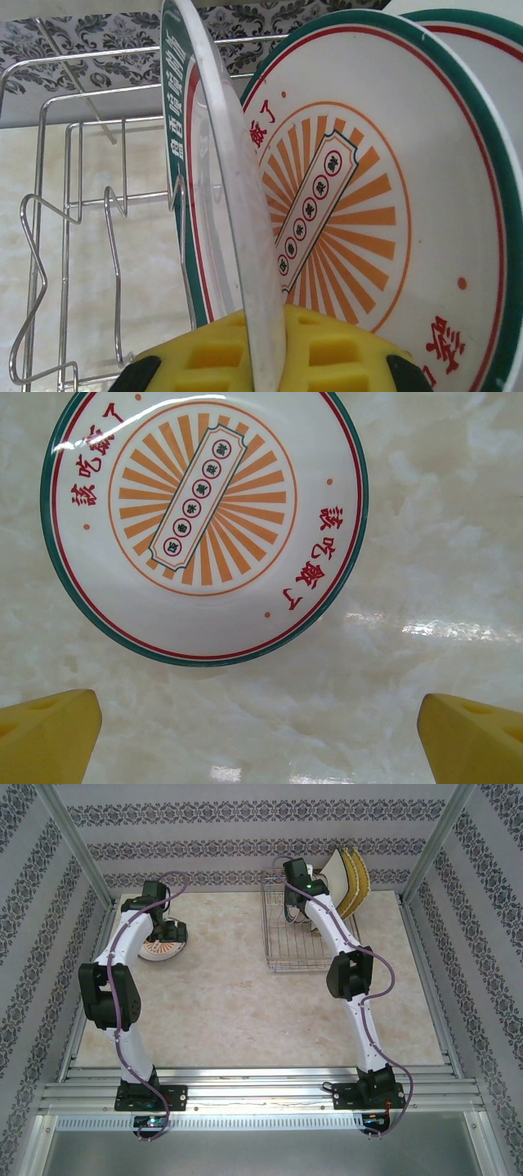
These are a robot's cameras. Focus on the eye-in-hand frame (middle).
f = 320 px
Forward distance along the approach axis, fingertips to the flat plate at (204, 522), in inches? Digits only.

5.6

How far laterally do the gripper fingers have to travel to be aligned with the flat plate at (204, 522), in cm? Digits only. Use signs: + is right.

-3.6

